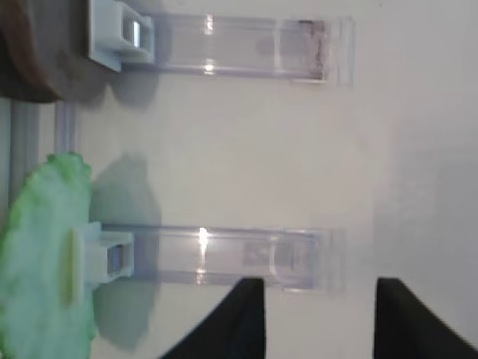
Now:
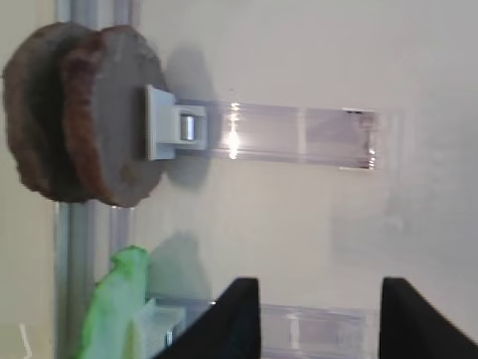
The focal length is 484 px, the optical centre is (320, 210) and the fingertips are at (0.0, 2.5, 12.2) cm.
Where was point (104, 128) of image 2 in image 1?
[38, 0]
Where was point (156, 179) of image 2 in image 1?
[99, 87]
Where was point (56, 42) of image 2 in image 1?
out of view
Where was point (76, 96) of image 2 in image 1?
out of view
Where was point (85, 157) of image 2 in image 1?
[16, 25]
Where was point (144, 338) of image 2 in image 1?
[85, 252]
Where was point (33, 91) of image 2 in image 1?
out of view
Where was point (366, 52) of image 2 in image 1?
out of view
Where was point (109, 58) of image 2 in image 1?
out of view
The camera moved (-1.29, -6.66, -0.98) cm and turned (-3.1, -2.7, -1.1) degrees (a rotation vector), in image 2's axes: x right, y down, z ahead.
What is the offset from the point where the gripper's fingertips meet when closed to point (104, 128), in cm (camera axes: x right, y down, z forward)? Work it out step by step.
In image 1: (38, 0)
Lens distortion: small
Corrected for the turn = (38, 0) rotated by (3.1, 2.7, 1.1) degrees = (65, -31)
Disparity in y = -31 - 128 = -159 px
Pixels from centre = -31 - 210 = -241 px
Depth = (focal length * move down - pixels from centre * move ahead) / disparity = (484 * (-6.66) - (-241) * (-0.98)) / (-159) = (-3223.44 - 236.18) / (-159) = -3459.62 / (-159) = 21.8 cm
Right of the camera ~ -9.6 cm
Down from the camera ~ -3.6 cm
From the fingertips = (right, down, depth) - fingertips = (-9.6, -3.6, 21.8) - (0.0, 2.5, 12.2) = (-9.6, -6.1, 9.6) cm
Between the fingers? no
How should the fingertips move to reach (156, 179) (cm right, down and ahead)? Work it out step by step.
In image 1: (99, 87)
Lens distortion: small
Corrected for the turn = (99, 87) rotated by (3.1, 2.7, 1.1) degrees = (125, 57)
Disparity in y = 57 - 179 = -122 px
Pixels from centre = 57 - 210 = -153 px
Depth = (focal length * move down - pixels from centre * move ahead) / disparity = (484 * (-6.66) - (-153) * (-0.98)) / (-122) = (-3223.44 - 149.94) / (-122) = -3373.38 / (-122) = 27.7 cm
Right of the camera = (x - centre x) * depth / focal length = (156 - 320) * 27.7 / 484 = -9.4 cm
Down from the camera = (y - centre y) * depth / focal length = (179 - 210) * 27.7 / 484 = -1.8 cm
From the fingertips = (right, down, depth) - fingertips = (-9.4, -1.8, 27.7) - (0.0, 2.5, 12.2) = (-9.4, -4.3, 15.5) cm
Between the fingers? no
